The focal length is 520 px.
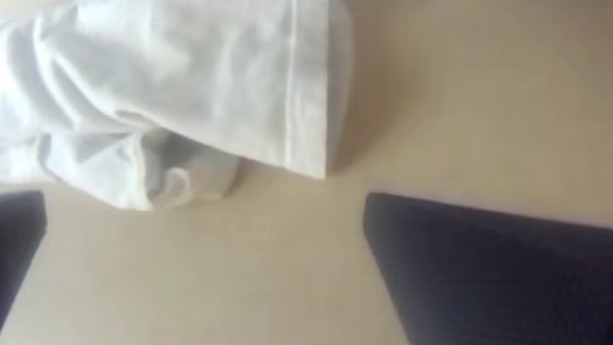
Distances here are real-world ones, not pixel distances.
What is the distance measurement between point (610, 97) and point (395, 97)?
127 millimetres

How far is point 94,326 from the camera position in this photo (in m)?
0.273

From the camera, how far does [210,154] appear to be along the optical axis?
0.292 metres

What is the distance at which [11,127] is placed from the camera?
318 mm

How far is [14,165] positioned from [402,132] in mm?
281

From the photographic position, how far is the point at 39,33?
314 mm

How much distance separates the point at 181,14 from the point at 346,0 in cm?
11.2

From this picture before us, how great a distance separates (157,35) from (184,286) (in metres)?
0.150

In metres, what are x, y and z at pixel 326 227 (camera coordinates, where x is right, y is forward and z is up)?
(0.011, 0.266, -0.029)

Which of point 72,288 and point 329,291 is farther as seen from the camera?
point 72,288

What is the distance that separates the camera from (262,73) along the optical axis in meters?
0.275

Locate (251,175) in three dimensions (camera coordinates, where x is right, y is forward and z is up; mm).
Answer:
(-31, 293, -2)

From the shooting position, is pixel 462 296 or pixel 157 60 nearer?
pixel 462 296

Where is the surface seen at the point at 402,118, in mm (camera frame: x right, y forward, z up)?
(54, 282, 28)

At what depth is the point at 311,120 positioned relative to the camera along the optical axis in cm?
26.7

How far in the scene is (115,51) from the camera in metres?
0.296

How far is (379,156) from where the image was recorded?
27.6cm

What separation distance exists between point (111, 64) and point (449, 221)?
0.263m

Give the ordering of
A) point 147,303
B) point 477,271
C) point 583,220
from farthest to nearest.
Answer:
point 147,303
point 583,220
point 477,271

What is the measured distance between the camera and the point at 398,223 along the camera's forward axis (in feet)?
0.331

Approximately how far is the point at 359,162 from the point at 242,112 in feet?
0.224

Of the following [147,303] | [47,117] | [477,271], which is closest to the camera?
[477,271]
